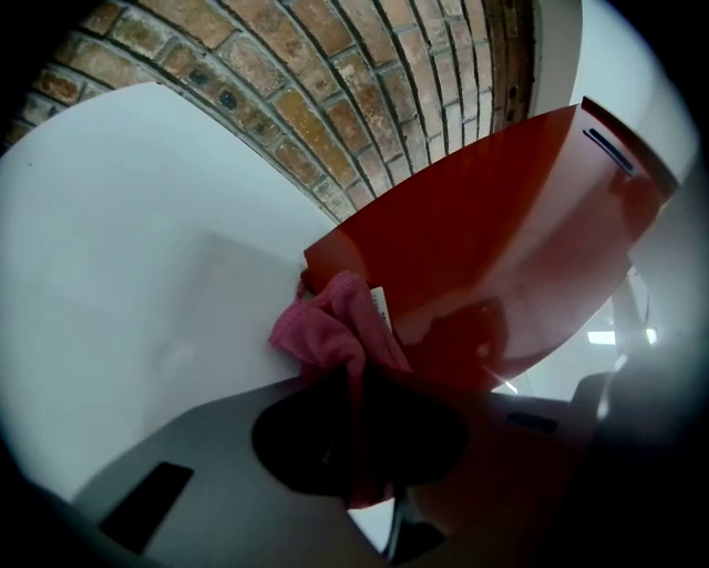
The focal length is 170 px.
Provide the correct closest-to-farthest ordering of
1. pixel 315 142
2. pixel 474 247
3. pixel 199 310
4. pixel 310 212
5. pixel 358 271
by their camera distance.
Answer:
pixel 199 310, pixel 474 247, pixel 358 271, pixel 315 142, pixel 310 212

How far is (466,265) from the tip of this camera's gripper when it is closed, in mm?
99

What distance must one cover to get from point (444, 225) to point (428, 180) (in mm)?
51

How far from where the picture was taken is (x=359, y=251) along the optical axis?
5.67 inches

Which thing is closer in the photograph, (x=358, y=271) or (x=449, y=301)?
(x=449, y=301)

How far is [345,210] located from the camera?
1.395ft

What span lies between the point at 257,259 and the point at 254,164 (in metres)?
0.183

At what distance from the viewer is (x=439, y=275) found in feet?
0.366

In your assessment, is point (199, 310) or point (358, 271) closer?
point (199, 310)

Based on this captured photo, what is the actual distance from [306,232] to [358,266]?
169 millimetres

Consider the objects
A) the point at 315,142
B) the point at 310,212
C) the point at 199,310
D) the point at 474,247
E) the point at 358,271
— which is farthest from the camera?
the point at 310,212

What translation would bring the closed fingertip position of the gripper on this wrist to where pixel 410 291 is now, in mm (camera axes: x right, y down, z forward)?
(35, -49, 9)

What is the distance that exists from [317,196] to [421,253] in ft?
1.076

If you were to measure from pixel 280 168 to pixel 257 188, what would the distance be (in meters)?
0.118

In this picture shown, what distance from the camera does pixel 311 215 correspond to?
32.4cm

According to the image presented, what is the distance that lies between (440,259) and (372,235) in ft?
0.195

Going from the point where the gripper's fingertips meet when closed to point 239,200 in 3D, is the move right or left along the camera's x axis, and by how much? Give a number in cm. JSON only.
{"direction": "left", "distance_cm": 13.3}

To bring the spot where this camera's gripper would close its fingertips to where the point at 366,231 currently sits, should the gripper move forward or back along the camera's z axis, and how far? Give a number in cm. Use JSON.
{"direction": "forward", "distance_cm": 3.6}

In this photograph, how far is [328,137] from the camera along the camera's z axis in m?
0.246

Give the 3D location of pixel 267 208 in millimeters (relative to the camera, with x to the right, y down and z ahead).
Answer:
(-111, -102, 195)

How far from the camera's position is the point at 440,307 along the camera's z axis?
0.109m

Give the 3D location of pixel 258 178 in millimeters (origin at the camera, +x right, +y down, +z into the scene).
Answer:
(-138, -159, 204)

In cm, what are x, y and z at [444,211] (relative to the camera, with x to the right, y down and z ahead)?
(7.4, -5.9, 11.7)

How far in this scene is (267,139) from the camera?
0.212 meters

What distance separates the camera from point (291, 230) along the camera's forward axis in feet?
0.756

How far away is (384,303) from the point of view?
0.414ft

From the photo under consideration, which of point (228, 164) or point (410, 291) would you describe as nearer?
point (410, 291)
